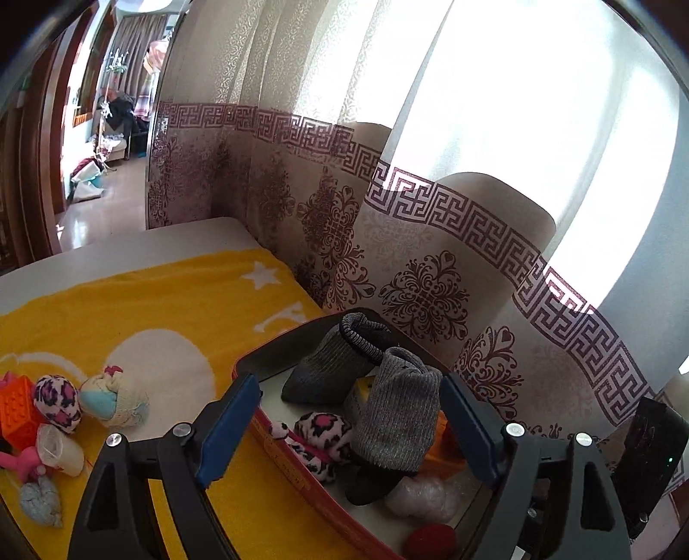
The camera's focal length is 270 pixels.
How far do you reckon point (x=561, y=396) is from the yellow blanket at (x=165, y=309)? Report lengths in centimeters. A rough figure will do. ~45 cm
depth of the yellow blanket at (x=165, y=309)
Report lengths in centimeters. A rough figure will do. ~28 cm
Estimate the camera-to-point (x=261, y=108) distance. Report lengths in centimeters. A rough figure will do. ~31 cm
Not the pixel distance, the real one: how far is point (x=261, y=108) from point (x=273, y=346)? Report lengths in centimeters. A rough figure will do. ~36 cm
